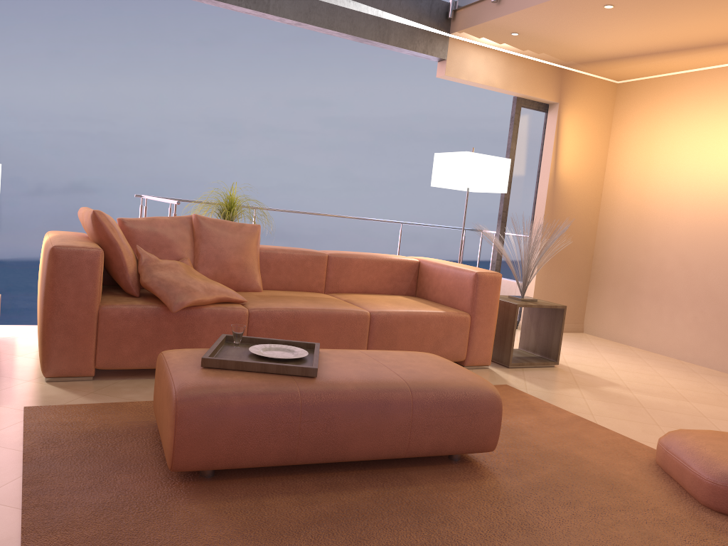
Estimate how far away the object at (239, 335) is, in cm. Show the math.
Endpoints: (237, 324), (237, 345)
Actual size ≈ 8.8 cm
Size in pixels = 345 - 324 = 21 px
Focal length ≈ 630 px
Depth = focal length × actual size / size in pixels = 630 × 8.8 / 21 = 264.0 cm
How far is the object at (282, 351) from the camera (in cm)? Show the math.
Endpoints: (248, 349), (308, 352)
Actual size ≈ 24.2 cm
Size in pixels = √((308 - 248)² + (352 - 349)²) = 60 px
Depth = focal length × actual size / size in pixels = 630 × 24.2 / 60 = 254.1 cm
